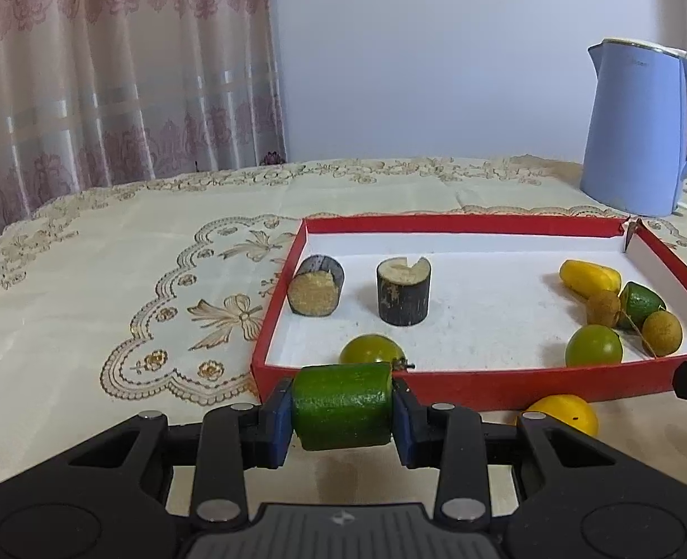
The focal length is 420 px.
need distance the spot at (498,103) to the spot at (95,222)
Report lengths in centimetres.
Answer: Roughly 101.8 centimetres.
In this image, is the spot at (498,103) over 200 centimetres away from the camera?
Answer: Nope
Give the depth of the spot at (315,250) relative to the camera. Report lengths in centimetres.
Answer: Estimated at 35.7 centimetres.
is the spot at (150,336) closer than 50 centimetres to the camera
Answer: Yep
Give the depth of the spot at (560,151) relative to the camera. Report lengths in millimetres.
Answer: It's about 1027 millimetres away.
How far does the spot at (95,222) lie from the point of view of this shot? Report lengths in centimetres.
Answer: It's about 48.8 centimetres away.
